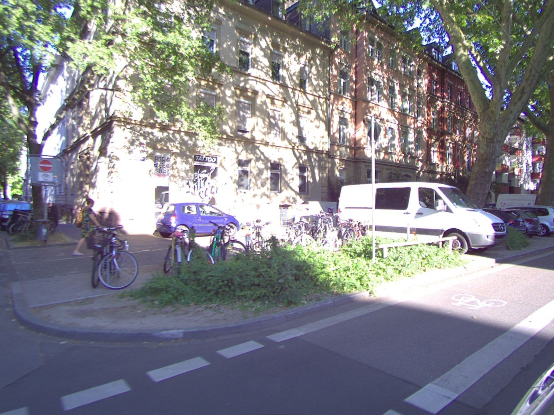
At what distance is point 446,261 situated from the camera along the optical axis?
26.7 ft

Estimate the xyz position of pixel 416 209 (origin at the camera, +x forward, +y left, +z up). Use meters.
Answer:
(11.58, -4.70, -0.05)

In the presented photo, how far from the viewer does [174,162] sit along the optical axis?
17.3m

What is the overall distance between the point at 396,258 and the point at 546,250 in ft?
28.8

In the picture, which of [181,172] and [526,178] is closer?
[181,172]

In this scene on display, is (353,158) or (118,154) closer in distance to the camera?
(118,154)

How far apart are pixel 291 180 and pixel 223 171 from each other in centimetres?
513

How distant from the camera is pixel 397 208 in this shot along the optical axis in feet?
39.7

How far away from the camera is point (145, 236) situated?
14.6m

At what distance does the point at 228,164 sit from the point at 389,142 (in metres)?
15.6

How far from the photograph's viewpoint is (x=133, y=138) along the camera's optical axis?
52.5 feet

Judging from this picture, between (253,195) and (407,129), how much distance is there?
56.6ft

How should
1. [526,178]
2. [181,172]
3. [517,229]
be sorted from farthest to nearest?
[526,178]
[181,172]
[517,229]

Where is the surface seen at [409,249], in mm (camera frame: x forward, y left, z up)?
(7937, -3067, -938)

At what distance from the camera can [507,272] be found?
807 cm

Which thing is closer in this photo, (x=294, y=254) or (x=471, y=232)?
(x=294, y=254)

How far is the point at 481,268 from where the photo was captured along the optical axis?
8.66 meters

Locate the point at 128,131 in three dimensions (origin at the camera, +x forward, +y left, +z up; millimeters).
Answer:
(15880, 6857, 3388)

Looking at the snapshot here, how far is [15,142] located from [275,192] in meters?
39.6

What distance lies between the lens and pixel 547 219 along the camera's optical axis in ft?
60.8

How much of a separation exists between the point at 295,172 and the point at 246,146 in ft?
13.6

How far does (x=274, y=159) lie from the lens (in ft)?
70.1

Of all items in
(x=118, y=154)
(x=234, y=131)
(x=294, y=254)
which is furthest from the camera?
(x=234, y=131)
